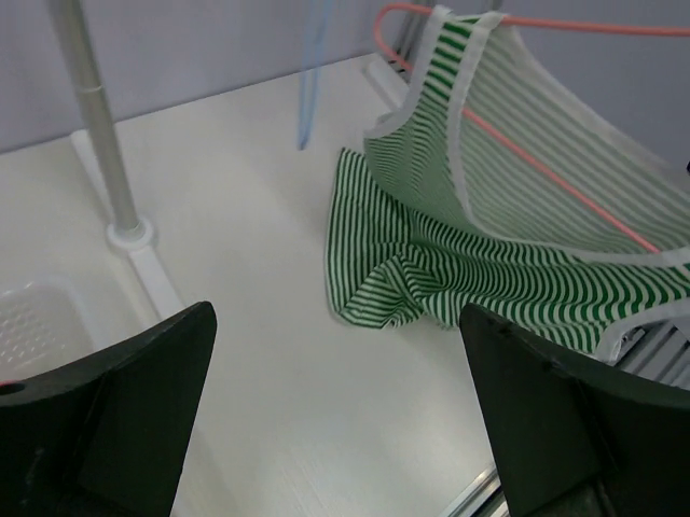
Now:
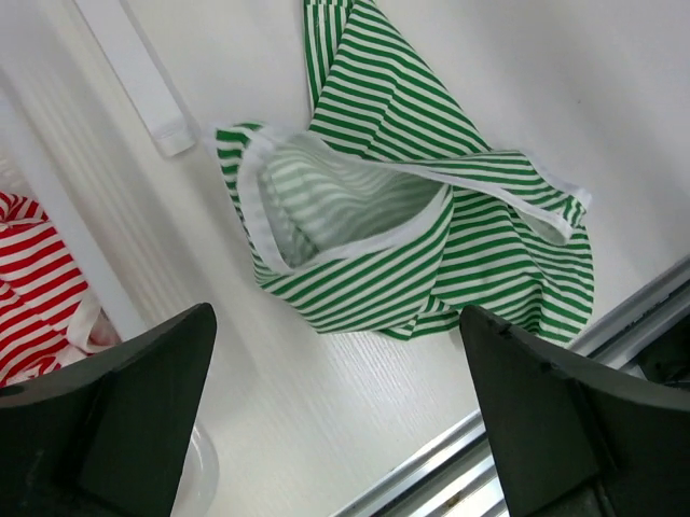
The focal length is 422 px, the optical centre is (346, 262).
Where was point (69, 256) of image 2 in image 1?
hidden
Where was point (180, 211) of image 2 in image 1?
hidden
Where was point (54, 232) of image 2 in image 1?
hidden
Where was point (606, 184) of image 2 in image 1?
hidden
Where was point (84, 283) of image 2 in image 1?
hidden
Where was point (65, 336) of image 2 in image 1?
hidden
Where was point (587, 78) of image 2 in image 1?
hidden
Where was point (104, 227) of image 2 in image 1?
hidden
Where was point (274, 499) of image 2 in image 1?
out of view
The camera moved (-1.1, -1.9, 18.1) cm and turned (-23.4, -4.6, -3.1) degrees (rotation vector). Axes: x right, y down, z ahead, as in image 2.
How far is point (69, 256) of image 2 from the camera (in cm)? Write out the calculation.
Same point in image 1: hidden, so can't triangulate
Estimated depth ≈ 25.9 cm
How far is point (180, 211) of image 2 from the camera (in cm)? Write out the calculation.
Same point in image 1: hidden, so can't triangulate
Estimated depth ≈ 33.6 cm
